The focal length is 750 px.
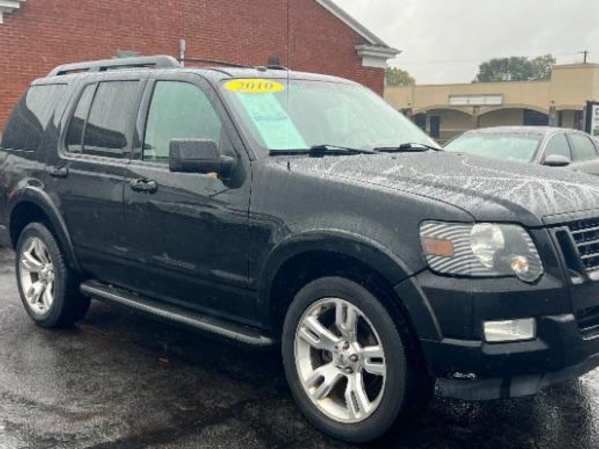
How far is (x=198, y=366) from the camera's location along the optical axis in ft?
16.0

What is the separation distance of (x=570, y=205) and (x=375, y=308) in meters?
1.05

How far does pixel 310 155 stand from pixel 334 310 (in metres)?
0.96

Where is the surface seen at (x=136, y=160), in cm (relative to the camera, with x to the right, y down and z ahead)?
(-104, -41, 484)

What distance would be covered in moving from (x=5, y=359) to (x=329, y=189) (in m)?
2.70

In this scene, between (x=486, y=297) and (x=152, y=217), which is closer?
(x=486, y=297)

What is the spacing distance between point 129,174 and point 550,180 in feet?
8.48

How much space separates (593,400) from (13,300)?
4.92 meters

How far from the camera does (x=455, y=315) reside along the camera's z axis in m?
3.23

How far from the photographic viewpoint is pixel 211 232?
426 centimetres

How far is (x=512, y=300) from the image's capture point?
126 inches

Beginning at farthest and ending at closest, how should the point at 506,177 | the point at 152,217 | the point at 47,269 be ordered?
the point at 47,269, the point at 152,217, the point at 506,177

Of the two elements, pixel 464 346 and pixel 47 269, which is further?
pixel 47 269

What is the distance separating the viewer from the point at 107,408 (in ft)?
13.7

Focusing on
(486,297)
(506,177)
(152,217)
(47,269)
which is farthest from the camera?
(47,269)

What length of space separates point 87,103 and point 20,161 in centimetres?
89

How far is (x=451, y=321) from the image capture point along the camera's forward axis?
325 centimetres

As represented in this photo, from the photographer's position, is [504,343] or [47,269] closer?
[504,343]

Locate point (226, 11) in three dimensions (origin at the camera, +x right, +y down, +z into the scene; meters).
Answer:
(-1.90, -5.58, 19.75)

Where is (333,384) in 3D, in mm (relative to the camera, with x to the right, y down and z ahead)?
(174, 818, 3784)

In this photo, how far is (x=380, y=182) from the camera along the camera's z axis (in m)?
3.66

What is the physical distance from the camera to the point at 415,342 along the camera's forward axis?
347cm

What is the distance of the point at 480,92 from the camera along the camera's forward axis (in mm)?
54444
